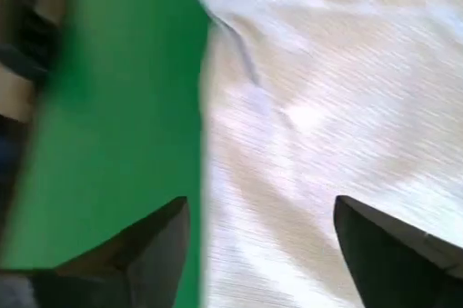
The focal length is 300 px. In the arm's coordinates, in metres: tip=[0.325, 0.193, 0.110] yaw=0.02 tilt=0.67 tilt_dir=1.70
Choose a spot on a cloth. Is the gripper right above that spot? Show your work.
Cloth: at (365, 108)
Spot straight below the gripper: (265, 235)
Offset right in the picture: about 0.080 m
Offset up in the picture: about 0.096 m
Picture right, in the arm's axes = (cos(yaw), sin(yaw)) = (cos(0.02), sin(0.02)) = (1.000, 0.020)
Picture up, in the arm's axes = (-sin(yaw), cos(yaw)) = (-0.020, 1.000)
Move = offset right * picture right + offset up * picture up = 0.080 * (1.000, 0.020) + 0.096 * (-0.020, 1.000) = (0.078, 0.098) m
Goal = tip + move = (0.325, 0.193) + (0.078, 0.098) = (0.403, 0.291) m
Distance to move = sqrt(0.078^2 + 0.098^2) = 0.125 m
Lined up (within 0.02 m)? 0.125 >= 0.02, so no
